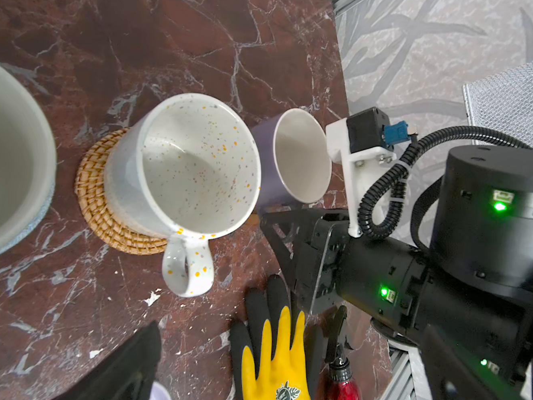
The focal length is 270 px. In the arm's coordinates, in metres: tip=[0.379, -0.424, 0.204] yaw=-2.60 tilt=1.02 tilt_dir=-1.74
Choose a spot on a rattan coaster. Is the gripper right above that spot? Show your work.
Rattan coaster: pixel (112, 232)
Going straight down, the gripper lands at: (116, 295)
Offset right in the image ≈ -0.011 m
Offset up in the image ≈ 0.046 m
Image right, in the arm's axes = (cos(yaw), sin(yaw)) = (cos(-2.60), sin(-2.60)) = (-0.857, -0.516)
Image up, in the arm's axes = (-sin(yaw), cos(yaw)) = (0.516, -0.857)
Move = offset right * image right + offset up * image up = -0.011 * (-0.857, -0.516) + 0.046 * (0.516, -0.857) = (0.033, -0.034) m
New position = tip + move = (0.379, -0.424) + (0.033, -0.034) = (0.412, -0.458) m
Distance to move = sqrt(0.033^2 + (-0.034)^2) = 0.047 m
Lined up (within 0.02 m)? 0.047 >= 0.02, so no
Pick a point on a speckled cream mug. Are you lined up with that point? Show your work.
Speckled cream mug: pixel (182, 175)
Going straight down, the gripper lands at: (116, 295)
Offset right in the image ≈ 0.037 m
Offset up in the image ≈ 0.098 m
Image right, in the arm's axes = (cos(yaw), sin(yaw)) = (cos(-2.60), sin(-2.60)) = (-0.857, -0.516)
Image up, in the arm's axes = (-sin(yaw), cos(yaw)) = (0.516, -0.857)
Move = offset right * image right + offset up * image up = 0.037 * (-0.857, -0.516) + 0.098 * (0.516, -0.857) = (0.019, -0.103) m
New position = tip + move = (0.379, -0.424) + (0.019, -0.103) = (0.398, -0.527) m
Distance to move = sqrt(0.019^2 + (-0.103)^2) = 0.105 m
Lined up (within 0.02 m)? 0.105 >= 0.02, so no
